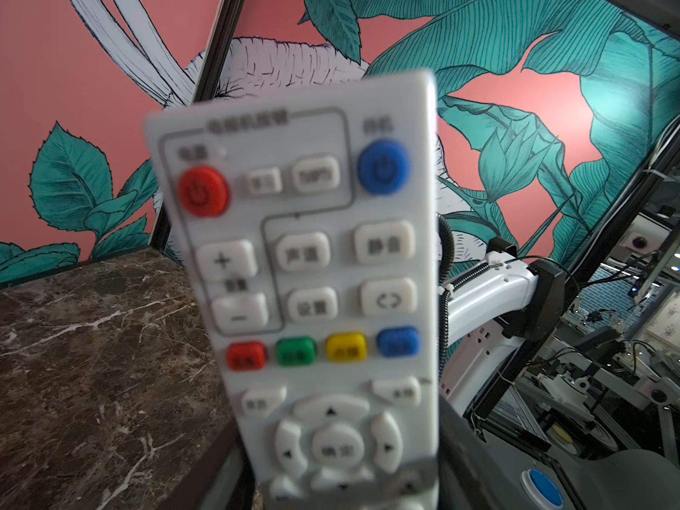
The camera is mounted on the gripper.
Q: In terms of depth, which comes first from the camera: point 612,230 or point 8,428?
A: point 8,428
Q: In terms of depth, which comes first from the camera: point 509,137 or point 19,49?
A: point 19,49
Q: In terms of depth, which comes first from the camera: point 428,463 or point 54,249?
A: point 428,463
